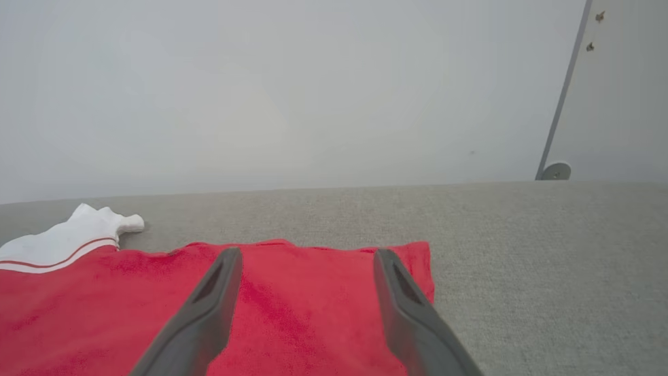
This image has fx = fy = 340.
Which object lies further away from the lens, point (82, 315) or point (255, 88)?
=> point (255, 88)
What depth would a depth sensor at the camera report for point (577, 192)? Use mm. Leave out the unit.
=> 341
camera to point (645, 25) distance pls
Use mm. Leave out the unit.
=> 421
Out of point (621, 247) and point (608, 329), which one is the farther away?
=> point (621, 247)
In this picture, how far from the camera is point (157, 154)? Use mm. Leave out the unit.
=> 546
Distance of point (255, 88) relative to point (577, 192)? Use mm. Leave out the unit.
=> 410
